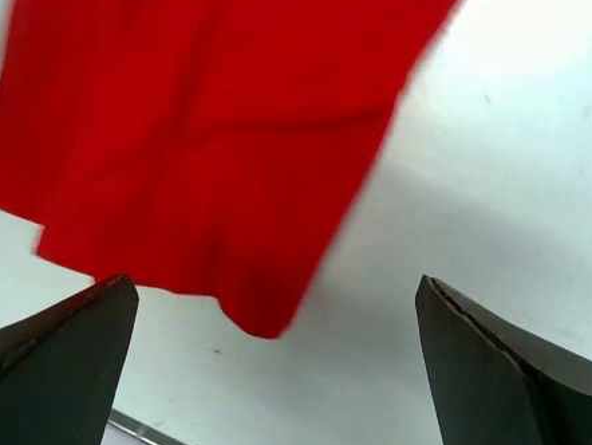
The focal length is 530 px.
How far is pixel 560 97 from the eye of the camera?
0.214 meters

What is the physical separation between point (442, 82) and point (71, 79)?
17.5 cm

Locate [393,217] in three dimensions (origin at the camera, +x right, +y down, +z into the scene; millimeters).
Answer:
(45, -2, 242)

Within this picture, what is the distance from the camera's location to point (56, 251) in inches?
9.47

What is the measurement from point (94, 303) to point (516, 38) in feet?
0.619

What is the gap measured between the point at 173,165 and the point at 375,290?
0.114 meters

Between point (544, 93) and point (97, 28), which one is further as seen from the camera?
point (97, 28)

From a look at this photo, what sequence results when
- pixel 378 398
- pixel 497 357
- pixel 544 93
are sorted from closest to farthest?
pixel 497 357 < pixel 544 93 < pixel 378 398

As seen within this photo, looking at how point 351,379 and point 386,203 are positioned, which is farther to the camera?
point 351,379

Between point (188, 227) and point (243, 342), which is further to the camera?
point (243, 342)

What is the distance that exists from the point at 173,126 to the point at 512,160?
15.3 cm

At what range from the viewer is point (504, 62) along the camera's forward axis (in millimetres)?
215

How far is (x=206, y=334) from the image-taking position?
11.03 inches

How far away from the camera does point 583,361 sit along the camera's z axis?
0.289ft

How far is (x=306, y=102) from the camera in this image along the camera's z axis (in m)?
0.234

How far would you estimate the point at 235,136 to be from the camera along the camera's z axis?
243mm

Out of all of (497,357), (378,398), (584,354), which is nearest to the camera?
(497,357)

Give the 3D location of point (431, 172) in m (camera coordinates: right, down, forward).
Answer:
(0.060, -0.022, 0.233)

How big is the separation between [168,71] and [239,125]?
4.1 cm

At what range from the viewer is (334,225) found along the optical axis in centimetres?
24.4

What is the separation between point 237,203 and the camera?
0.813 feet

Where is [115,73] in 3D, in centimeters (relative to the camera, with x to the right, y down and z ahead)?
(-8.5, -7.0, 24.7)

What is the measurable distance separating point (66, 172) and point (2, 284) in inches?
4.24
